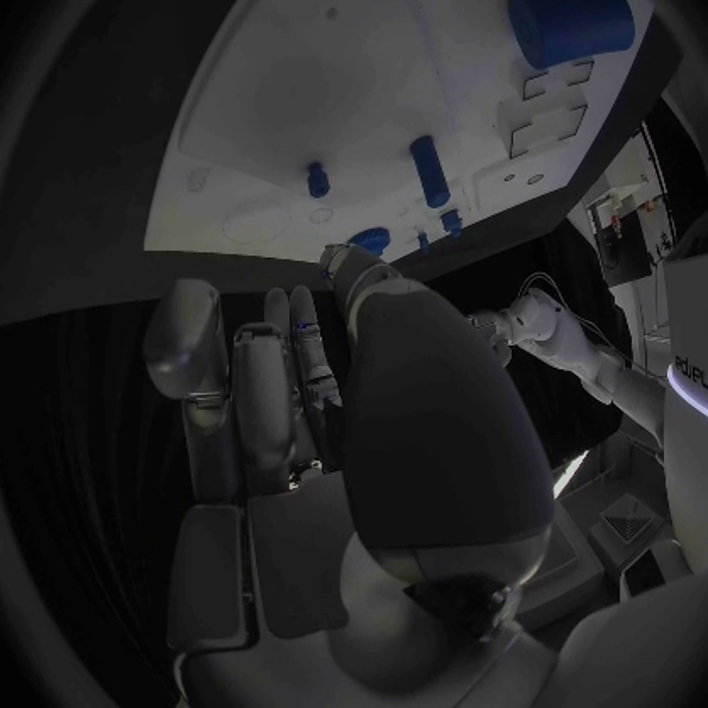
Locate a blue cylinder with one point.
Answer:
(569, 16)

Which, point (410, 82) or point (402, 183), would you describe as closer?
point (410, 82)

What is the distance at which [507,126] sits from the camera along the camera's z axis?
10.4 cm

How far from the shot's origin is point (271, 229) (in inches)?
7.58

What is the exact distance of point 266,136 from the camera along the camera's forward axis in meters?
0.088

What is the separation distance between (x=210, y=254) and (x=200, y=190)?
87 millimetres

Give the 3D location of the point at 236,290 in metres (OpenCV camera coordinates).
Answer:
(-0.172, -0.072, 0.302)

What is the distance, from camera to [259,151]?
95mm

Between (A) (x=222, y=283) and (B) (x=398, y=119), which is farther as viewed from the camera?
(A) (x=222, y=283)

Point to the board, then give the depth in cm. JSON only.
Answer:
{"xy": [353, 83], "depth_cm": 7.4}

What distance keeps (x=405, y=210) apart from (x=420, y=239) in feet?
0.175

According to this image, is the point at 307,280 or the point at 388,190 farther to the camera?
the point at 307,280

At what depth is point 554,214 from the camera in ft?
1.158

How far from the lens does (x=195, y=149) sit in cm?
7.7

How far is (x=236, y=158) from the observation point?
3.65 inches

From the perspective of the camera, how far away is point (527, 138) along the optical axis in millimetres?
108

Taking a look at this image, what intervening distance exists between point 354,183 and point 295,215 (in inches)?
2.62

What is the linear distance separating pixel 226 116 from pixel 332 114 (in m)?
0.051

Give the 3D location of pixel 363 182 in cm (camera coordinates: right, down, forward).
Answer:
(0.6, -9.9, 14.6)
